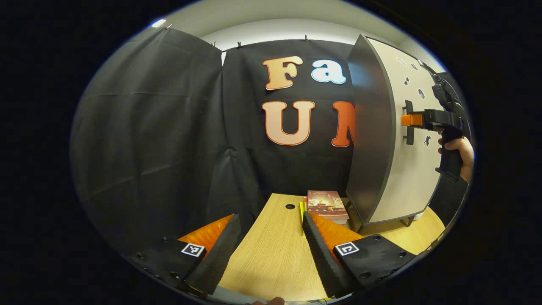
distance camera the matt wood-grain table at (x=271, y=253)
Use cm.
Approx. 39.4 cm

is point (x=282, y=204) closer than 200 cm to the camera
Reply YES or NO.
YES

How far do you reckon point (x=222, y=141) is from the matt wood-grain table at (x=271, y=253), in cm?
Approx. 80.7 cm

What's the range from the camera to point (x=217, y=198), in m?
Approx. 0.857 m

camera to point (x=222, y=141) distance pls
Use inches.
Approx. 35.0 in

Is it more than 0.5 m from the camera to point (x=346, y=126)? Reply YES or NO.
YES

